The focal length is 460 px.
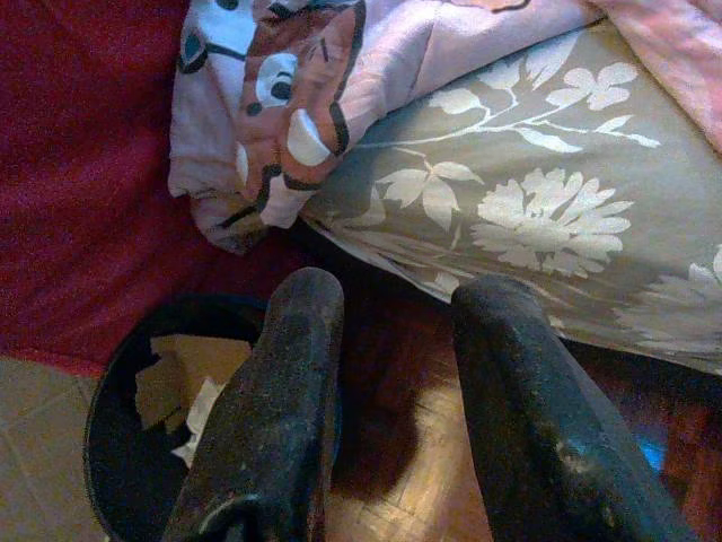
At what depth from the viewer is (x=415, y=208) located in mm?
385

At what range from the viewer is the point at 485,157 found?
343 millimetres

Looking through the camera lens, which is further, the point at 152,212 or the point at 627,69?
the point at 152,212

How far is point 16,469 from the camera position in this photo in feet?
2.14

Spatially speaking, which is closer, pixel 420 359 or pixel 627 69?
pixel 627 69

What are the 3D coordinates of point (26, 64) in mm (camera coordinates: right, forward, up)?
(-250, 337, 152)

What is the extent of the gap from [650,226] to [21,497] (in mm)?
872

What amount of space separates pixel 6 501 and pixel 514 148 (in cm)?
82.6

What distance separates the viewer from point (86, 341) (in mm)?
535

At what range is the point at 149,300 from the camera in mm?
578

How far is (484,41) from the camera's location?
33.1 cm

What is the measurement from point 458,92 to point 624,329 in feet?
0.81

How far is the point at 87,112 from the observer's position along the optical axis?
409 millimetres

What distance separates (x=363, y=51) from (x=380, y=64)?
0.02 m

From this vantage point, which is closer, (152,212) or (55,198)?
(55,198)

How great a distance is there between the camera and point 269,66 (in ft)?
1.27

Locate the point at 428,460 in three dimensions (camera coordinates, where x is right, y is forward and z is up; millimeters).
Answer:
(101, 684, -291)
